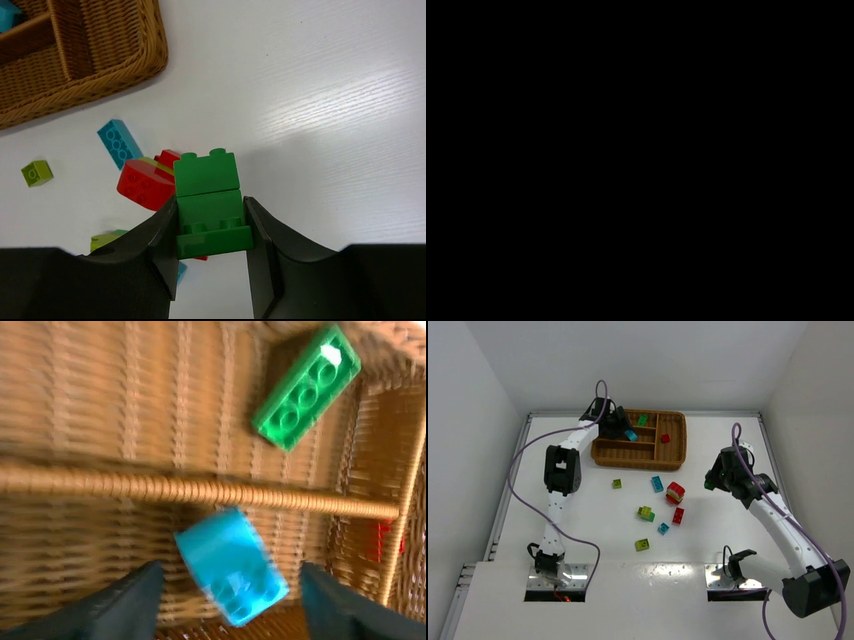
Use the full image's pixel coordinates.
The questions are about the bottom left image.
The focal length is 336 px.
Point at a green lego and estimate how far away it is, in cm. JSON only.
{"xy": [306, 387], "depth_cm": 18.0}
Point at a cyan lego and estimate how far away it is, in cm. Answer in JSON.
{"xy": [231, 567], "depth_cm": 15.5}
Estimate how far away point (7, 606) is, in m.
0.142
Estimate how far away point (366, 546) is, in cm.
23.2
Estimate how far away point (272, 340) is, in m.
0.186
